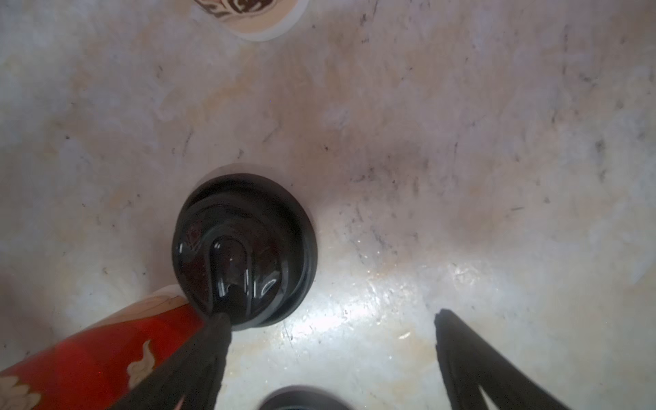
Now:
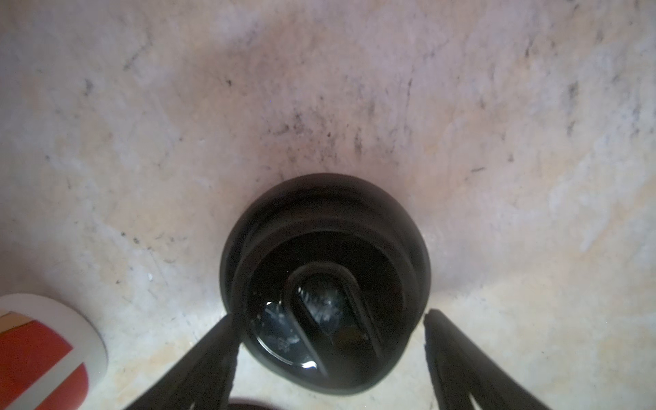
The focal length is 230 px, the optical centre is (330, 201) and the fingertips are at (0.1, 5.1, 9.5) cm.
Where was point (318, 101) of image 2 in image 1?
[386, 159]
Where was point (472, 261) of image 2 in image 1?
[517, 286]
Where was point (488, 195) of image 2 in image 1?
[528, 230]
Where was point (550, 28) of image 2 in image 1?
[572, 101]
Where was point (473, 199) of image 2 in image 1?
[514, 232]
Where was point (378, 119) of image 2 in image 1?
[431, 170]
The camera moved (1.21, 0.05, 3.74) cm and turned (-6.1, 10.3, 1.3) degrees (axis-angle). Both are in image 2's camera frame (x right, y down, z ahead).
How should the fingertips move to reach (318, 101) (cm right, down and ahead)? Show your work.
In image 1: (386, 159)
Lens distortion: small, but non-square pixels can throw off triangulation
Estimated depth ≈ 8.8 cm
Right of the camera ≈ -0.5 cm
Down from the camera ≈ -3.5 cm
From the fingertips = (right, down, depth) − fingertips = (-0.5, -3.5, 8.8) − (0.1, 5.1, 9.5) = (-0.6, -8.6, -0.7) cm
Is that point where the fingertips would close? no
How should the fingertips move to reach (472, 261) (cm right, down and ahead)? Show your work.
In image 1: (517, 286)
Lens distortion: small
With the camera's turn undone = (517, 286) rotated by (6.1, -10.3, -1.3) degrees = (454, 248)
Disparity in x = 454 − 472 = -18 px
Pixels from centre = 454 − 330 = 124 px
Depth = (focal length × move right − pixels from centre × move ahead) / disparity = (230 × 1.21 − 124 × 3.74) / (-18) = (278.3 − 463.76) / (-18) = -185.46 / (-18) = 10.3 cm
Right of the camera ≈ 6.4 cm
Down from the camera ≈ 2.5 cm
From the fingertips = (right, down, depth) − fingertips = (6.4, 2.5, 10.3) − (0.1, 5.1, 9.5) = (6.3, -2.6, 0.8) cm
Is that point where the fingertips would close? no
